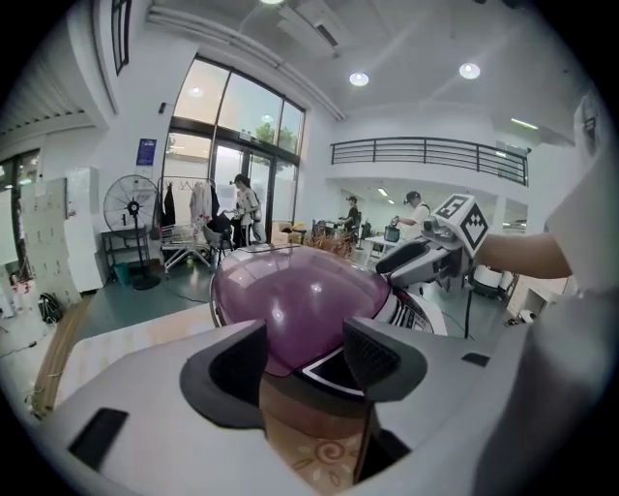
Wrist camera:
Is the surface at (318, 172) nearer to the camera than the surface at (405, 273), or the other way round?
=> The surface at (405, 273).
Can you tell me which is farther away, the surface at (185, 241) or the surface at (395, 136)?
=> The surface at (395, 136).
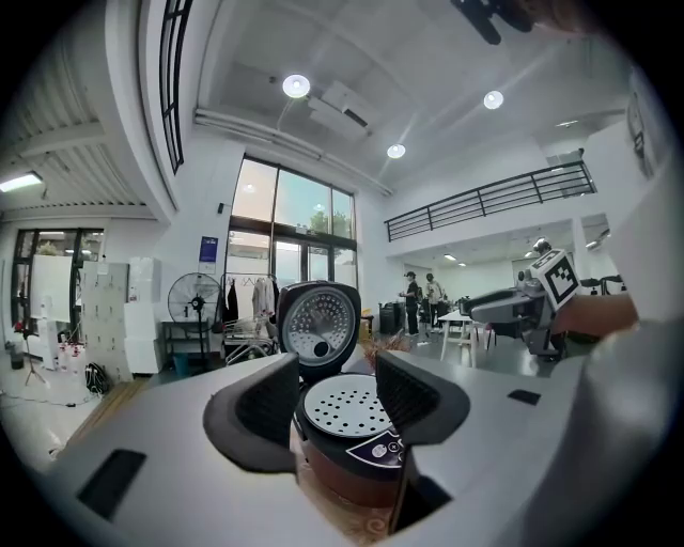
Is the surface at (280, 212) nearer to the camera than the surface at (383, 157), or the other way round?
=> The surface at (280, 212).
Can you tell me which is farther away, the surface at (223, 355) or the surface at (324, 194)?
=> The surface at (324, 194).
